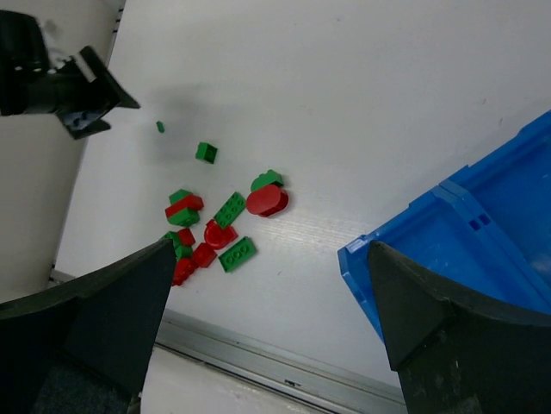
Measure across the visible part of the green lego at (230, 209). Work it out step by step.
Actual span ≈ 6.1 cm
Edges: (219, 223), (242, 197)
Span in pixels = √((242 - 219)² + (223 - 197)²) = 35 px
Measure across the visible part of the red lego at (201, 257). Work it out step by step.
Actual span ≈ 3.9 cm
Edges: (195, 264), (211, 248)
Span in pixels = √((211 - 195)² + (264 - 248)²) = 23 px
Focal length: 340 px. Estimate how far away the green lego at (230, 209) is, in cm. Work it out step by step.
Depth = focal length × actual span / span in pixels = 340 × 6.1 / 35 = 59.3 cm
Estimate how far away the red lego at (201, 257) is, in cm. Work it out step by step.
Depth = focal length × actual span / span in pixels = 340 × 3.9 / 23 = 57.7 cm
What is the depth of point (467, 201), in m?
0.346
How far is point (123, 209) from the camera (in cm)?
70.2
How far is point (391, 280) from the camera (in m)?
0.116
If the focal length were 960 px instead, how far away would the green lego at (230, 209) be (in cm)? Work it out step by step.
Depth = focal length × actual span / span in pixels = 960 × 6.1 / 35 = 167.3 cm
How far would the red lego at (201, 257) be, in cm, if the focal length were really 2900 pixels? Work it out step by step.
Depth = focal length × actual span / span in pixels = 2900 × 3.9 / 23 = 491.7 cm
